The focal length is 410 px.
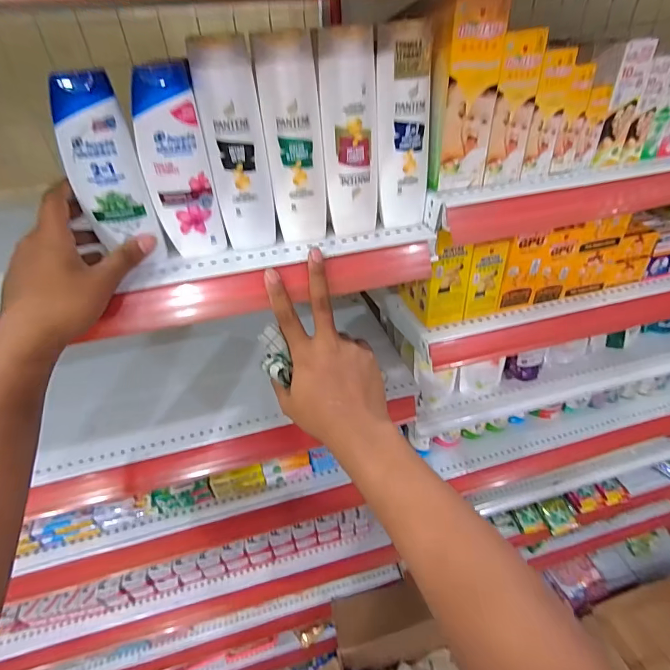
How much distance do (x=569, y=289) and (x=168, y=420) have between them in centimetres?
59.5

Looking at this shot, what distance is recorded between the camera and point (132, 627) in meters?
0.800

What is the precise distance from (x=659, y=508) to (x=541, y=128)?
1.238m

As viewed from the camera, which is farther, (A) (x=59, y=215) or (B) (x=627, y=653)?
(B) (x=627, y=653)

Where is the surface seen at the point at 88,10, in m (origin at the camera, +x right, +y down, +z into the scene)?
(-0.320, -0.423, 0.534)

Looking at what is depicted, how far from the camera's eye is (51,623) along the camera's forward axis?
2.396 feet

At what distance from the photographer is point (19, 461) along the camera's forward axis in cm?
31.2

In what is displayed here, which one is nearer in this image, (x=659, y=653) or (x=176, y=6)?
(x=176, y=6)

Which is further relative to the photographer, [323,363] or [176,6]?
[176,6]

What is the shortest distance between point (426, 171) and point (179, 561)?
0.767 m

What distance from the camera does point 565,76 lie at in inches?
16.00

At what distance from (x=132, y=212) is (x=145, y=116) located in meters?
0.084

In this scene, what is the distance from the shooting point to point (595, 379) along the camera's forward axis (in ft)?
2.570

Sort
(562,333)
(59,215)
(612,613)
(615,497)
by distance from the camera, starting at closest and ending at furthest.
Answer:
(59,215) → (562,333) → (615,497) → (612,613)

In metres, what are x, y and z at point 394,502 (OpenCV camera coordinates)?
(0.049, 0.135, 0.327)

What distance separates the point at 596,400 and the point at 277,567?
726 mm

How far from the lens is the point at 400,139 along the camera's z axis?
0.401m

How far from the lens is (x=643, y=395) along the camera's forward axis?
84.0cm

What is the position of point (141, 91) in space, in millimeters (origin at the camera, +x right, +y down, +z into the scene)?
(-160, -202, 339)

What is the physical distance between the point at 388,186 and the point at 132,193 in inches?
9.90

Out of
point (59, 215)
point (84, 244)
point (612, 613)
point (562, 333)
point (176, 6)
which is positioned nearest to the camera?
point (59, 215)

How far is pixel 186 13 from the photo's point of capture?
55.8cm

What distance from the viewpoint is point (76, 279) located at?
33.1 cm
